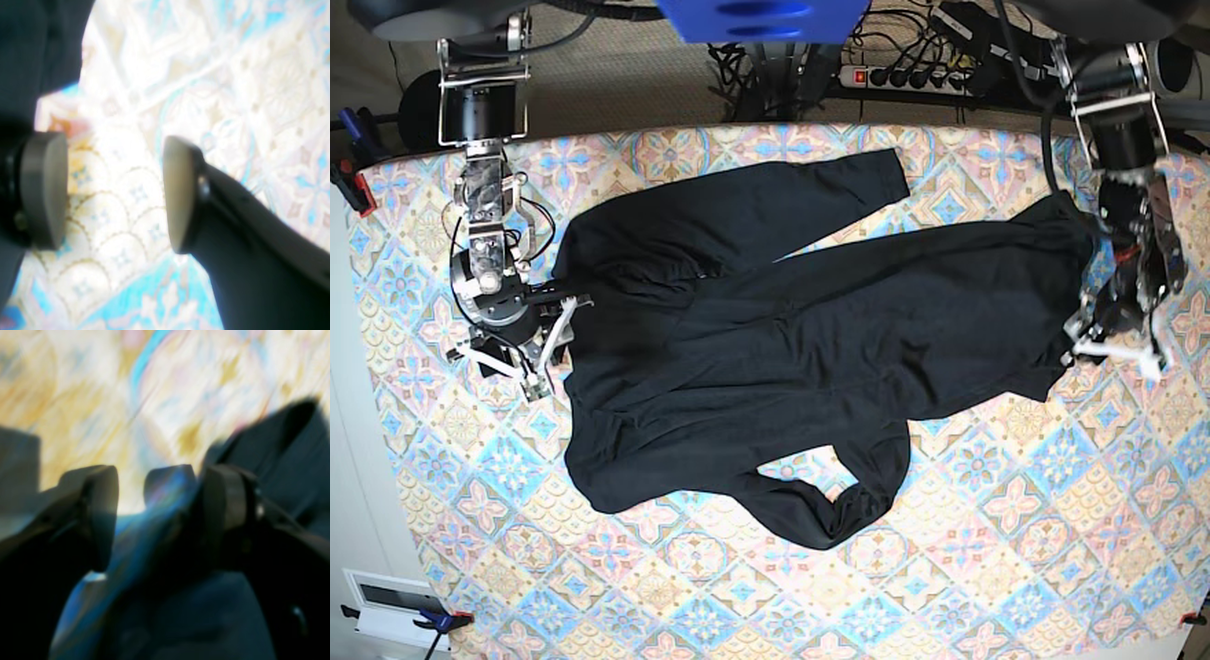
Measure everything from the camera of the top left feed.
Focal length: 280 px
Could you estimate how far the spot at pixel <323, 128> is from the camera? 27.4 cm
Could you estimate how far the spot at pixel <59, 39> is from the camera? 14.5 cm
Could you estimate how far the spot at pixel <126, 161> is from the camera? 17.1 cm
